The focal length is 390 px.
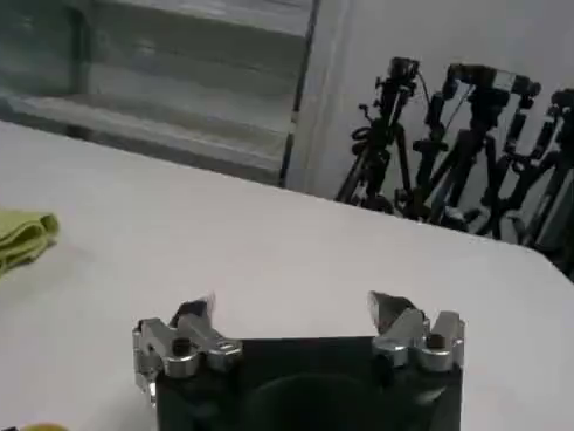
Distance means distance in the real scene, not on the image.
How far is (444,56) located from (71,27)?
1.37m

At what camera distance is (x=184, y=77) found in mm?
1436

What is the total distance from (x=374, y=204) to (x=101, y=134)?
3.648 ft

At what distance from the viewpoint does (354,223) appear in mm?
572

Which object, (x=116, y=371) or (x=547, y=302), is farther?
(x=547, y=302)

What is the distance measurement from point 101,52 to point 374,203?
1.18 meters

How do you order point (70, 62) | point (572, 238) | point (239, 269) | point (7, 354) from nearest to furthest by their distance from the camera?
1. point (7, 354)
2. point (239, 269)
3. point (572, 238)
4. point (70, 62)

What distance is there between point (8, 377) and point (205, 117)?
1296mm

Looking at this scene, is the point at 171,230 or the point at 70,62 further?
the point at 70,62

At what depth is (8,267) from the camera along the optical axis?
0.32 meters

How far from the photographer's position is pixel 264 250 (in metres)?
0.44

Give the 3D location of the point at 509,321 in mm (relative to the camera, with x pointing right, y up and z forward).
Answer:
(231, -110, 397)

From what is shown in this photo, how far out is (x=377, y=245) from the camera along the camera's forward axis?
514mm

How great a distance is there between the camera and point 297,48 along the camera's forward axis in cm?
132.8

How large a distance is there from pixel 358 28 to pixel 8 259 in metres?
1.42

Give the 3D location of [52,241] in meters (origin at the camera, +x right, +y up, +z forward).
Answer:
(-0.229, -0.026, 0.373)

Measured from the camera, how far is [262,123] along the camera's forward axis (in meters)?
1.43

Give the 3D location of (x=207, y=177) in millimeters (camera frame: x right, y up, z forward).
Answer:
(-131, 62, 640)

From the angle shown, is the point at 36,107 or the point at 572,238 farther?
the point at 36,107

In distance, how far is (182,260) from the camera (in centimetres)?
38.7

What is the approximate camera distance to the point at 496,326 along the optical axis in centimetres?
38.5

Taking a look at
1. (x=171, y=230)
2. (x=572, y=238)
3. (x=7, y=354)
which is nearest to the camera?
(x=7, y=354)

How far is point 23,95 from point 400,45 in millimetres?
1317
